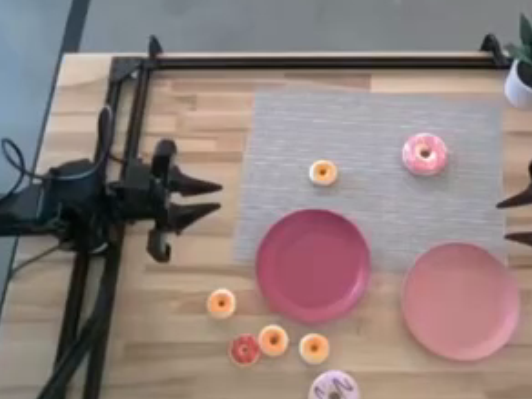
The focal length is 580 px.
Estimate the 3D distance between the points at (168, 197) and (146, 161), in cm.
7.4
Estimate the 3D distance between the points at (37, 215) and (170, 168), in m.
0.20
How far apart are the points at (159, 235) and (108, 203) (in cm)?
10.1
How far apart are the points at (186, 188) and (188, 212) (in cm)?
4.7
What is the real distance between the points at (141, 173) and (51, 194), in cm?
15.8
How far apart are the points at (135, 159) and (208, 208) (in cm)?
12.8
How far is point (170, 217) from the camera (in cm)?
84.1
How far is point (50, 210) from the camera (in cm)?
85.1
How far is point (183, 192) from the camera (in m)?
0.91
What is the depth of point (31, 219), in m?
0.85
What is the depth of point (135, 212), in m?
0.86
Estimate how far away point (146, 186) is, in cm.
81.2
